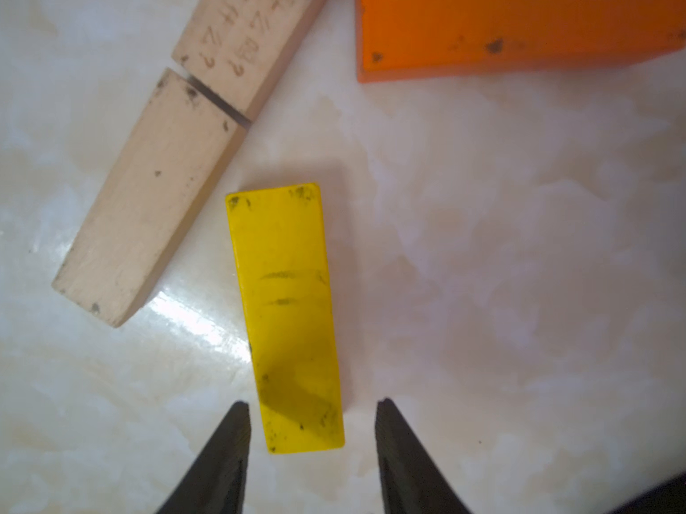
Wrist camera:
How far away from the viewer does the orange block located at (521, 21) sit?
Close to 8.2 cm.
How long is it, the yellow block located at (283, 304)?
Roughly 8.3 cm at its longest.
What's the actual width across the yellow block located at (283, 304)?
2.7 cm wide.
